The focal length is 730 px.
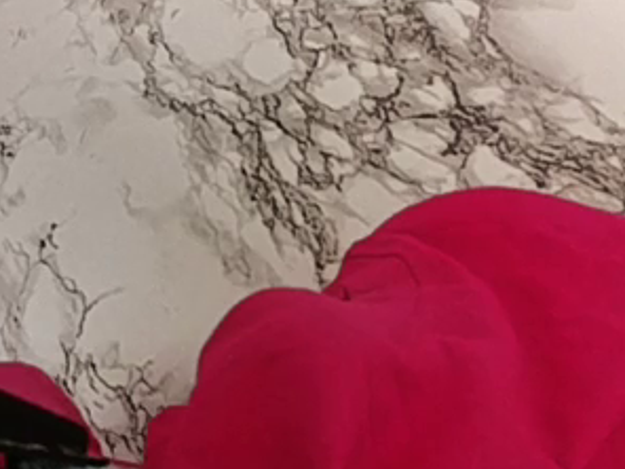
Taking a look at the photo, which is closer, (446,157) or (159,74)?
(446,157)

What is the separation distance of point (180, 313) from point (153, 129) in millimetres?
105

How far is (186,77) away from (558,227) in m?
0.204

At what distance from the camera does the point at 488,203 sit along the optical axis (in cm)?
25.5

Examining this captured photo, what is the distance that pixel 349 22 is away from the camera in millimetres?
357

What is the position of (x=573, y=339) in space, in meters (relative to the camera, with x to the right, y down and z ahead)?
(0.081, 0.031, 0.213)

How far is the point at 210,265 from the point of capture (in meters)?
0.293

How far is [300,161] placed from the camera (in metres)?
0.313

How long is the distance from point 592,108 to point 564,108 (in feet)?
0.040

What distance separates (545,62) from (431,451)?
0.700 feet

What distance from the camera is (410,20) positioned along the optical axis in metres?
0.349

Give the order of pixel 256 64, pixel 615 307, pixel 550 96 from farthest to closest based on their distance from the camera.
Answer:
pixel 256 64, pixel 550 96, pixel 615 307

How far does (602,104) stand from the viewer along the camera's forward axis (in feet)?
0.978

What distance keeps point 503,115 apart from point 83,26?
9.86 inches

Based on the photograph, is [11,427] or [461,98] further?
[461,98]

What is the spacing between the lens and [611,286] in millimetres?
220

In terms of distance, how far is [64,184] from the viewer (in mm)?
338

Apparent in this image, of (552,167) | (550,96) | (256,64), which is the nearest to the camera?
(552,167)

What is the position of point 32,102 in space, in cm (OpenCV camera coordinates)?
(-15.4, -7.5, 38.0)

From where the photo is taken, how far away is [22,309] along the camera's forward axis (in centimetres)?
30.1

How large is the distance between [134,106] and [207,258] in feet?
0.352

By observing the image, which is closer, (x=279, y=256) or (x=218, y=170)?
(x=279, y=256)

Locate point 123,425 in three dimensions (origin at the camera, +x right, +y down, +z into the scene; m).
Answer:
(-0.070, 0.072, 0.260)
